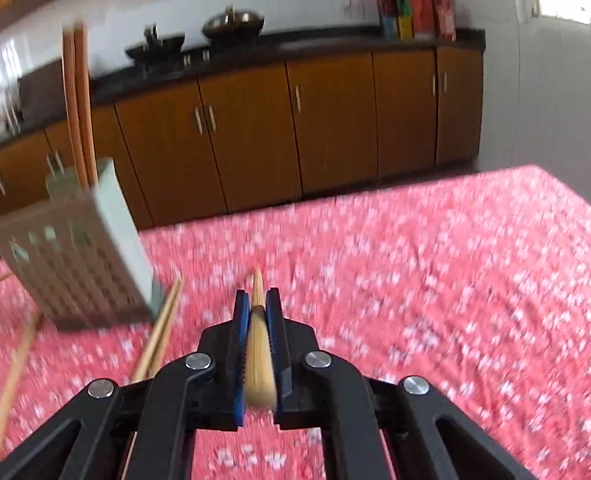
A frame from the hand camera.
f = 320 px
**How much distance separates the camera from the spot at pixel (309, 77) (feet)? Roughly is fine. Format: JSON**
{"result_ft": 4}

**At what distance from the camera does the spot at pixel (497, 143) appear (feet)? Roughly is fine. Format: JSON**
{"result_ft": 5}

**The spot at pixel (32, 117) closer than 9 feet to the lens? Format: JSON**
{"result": true}

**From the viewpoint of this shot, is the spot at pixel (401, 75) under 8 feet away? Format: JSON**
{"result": true}

